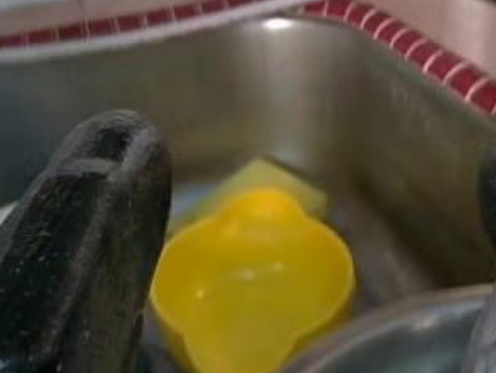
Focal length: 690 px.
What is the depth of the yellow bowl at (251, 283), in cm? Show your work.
True size ≈ 10.9 cm
Opposite edges: (170, 350), (324, 224)
Size in pixels = √((324 - 170)² + (350 - 224)²) = 199 px
Distance = focal length × true size / size in pixels = 690 × 10.9 / 199 = 37.8 cm
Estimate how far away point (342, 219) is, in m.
0.48
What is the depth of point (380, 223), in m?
0.46
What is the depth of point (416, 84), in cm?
39.0
